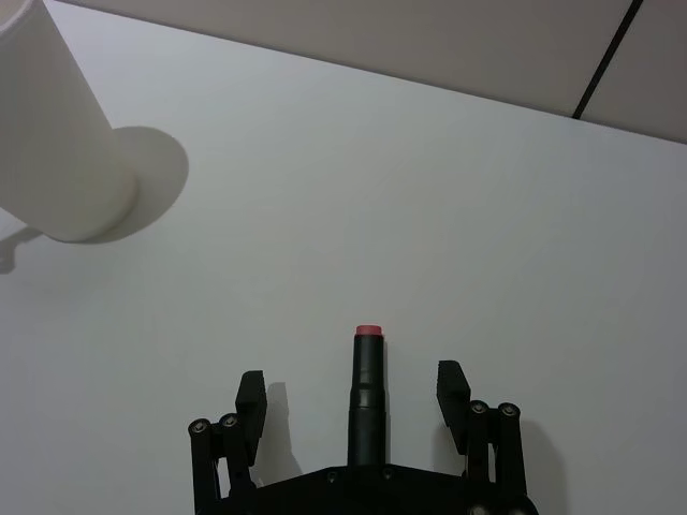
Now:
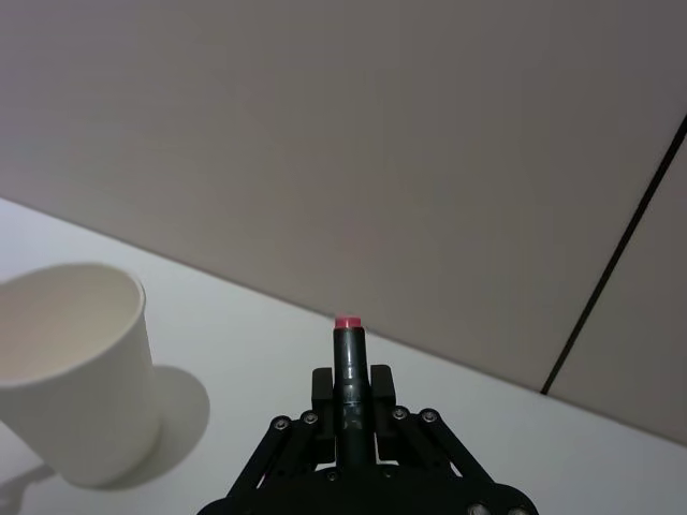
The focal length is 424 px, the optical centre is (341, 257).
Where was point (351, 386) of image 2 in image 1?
moved
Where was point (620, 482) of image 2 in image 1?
[656, 202]
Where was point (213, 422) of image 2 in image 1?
[192, 176]
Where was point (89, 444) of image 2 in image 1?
[42, 189]
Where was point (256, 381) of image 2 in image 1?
[236, 133]
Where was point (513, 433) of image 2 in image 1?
[534, 163]
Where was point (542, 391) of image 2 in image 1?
[574, 115]
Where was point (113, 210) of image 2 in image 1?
out of view
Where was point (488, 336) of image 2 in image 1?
[513, 45]
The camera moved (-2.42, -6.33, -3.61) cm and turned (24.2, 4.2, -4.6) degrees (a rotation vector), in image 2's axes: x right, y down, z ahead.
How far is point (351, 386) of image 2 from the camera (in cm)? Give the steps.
In image 1: it moved, so can't triangulate
Depth by eye ≈ 15.9 cm
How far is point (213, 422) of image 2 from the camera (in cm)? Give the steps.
In image 1: (192, 176)
Lens distortion: small
With the camera's turn undone = (192, 176) rotated by (-24.2, -4.2, 4.6) degrees = (155, 344)
Shift in y = 344 - 422 = -78 px
Pixels from centre = 344 - 257 = 87 px
Depth = (focal length * move down - pixels from centre * move ahead) / shift = (424 * (-6.33) - 87 * (-3.61)) / (-78) = (-2683.92 - (-314.07)) / (-78) = -2369.85 / (-78) = 30.4 cm
